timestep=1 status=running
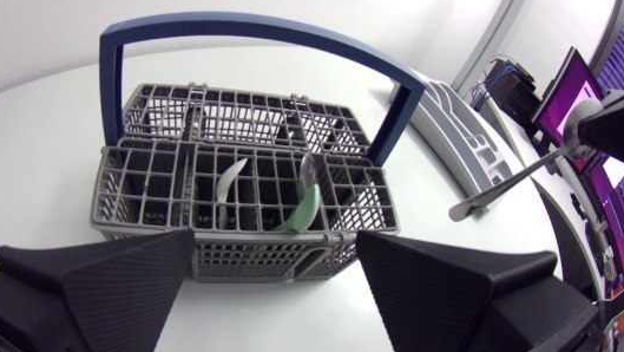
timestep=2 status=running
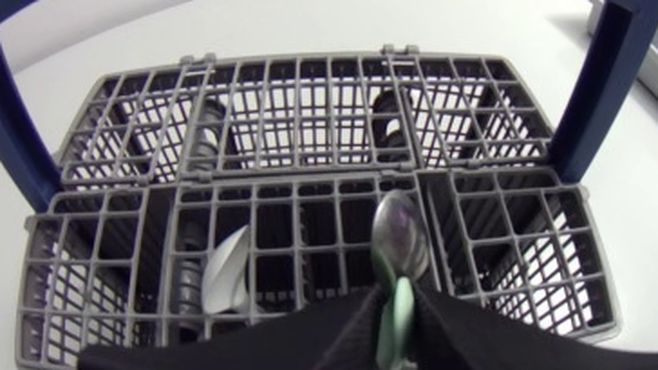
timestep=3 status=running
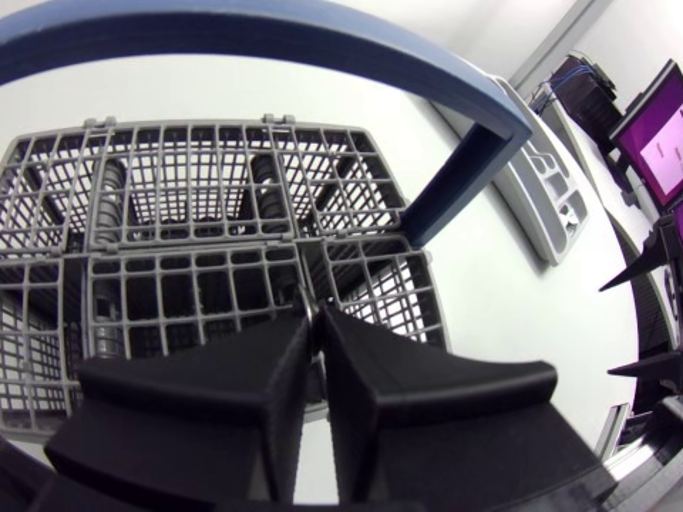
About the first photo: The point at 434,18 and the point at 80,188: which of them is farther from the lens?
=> The point at 434,18 is the farther one.
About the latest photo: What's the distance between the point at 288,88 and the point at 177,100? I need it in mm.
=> About 140 millimeters apart.
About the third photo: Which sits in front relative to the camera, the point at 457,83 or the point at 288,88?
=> The point at 457,83 is nearer the lens.
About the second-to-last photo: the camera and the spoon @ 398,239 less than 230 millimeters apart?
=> Yes
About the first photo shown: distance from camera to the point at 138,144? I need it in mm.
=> Estimated at 159 millimeters.
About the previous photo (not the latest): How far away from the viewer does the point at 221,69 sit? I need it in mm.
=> About 187 millimeters from the camera.
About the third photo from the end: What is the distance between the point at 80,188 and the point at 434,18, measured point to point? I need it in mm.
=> Roughly 1154 millimeters.
